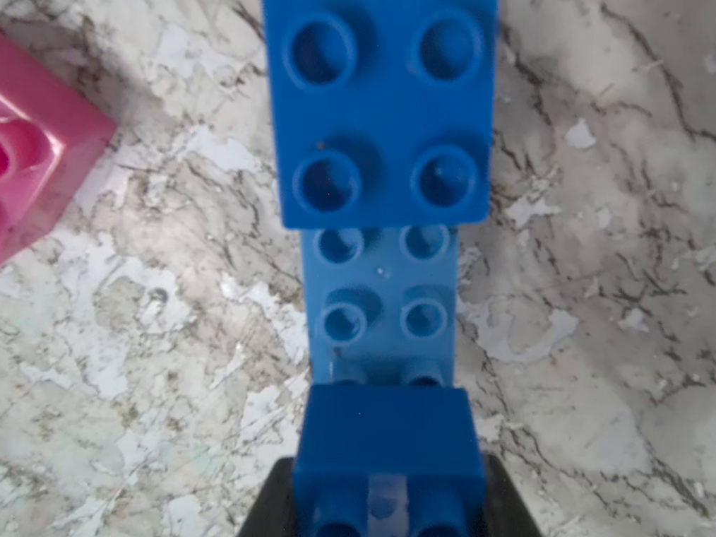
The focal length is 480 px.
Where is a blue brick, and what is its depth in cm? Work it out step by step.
Pixel: (387, 480)
Edges: (295, 501), (481, 505)
Size in the image = sqrt((481 - 295)**2 + (505 - 501)**2) = 186 px
Actual size ~ 2.9 cm
Depth = focal length * actual size / size in the image = 480 * 2.9 / 186 = 7.5 cm
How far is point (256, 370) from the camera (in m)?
0.124
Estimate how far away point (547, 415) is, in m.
0.133
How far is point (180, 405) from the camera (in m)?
0.126
